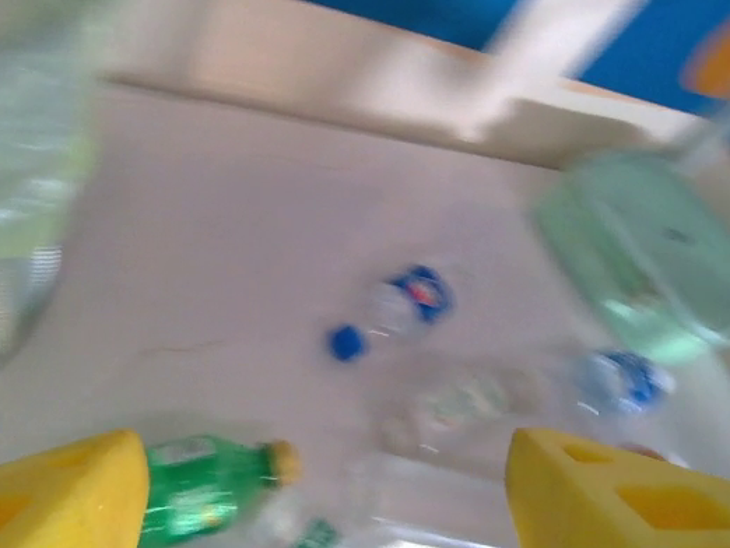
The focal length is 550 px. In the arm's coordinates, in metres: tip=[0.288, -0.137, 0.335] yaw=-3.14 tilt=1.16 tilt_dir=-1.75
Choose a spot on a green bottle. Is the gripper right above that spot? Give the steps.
Green bottle: pixel (197, 485)
Where the gripper would land: below the picture
Error right in the picture ≈ 0.025 m
Error up in the picture ≈ 0.065 m
Picture right, in the arm's axes = (cos(yaw), sin(yaw)) = (cos(-3.14), sin(-3.14)) = (-1.000, -0.002)
Picture up, in the arm's axes = (-sin(yaw), cos(yaw)) = (0.002, -1.000)
Move = error right × picture right + error up × picture up = 0.025 × (-1.000, -0.002) + 0.065 × (0.002, -1.000) = (-0.025, -0.065) m
Target = tip + move = (0.288, -0.137) + (-0.025, -0.065) = (0.263, -0.202) m
Length of the move = √((-0.025)² + (-0.065)²) = 0.070 m
Lined up (within 0.02 m)? 0.070 ≥ 0.02, so no
